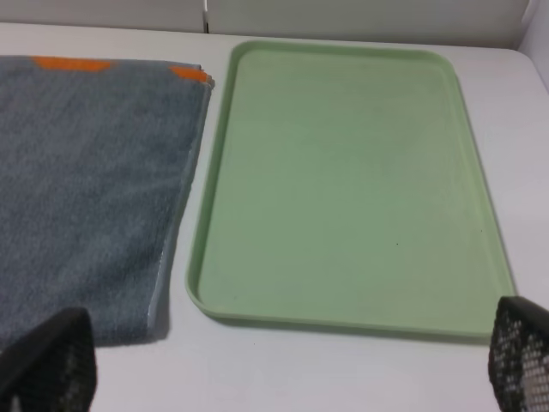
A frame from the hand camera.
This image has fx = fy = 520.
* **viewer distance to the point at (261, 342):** 39 cm
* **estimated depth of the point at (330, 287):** 42 cm
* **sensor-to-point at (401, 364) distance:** 39 cm
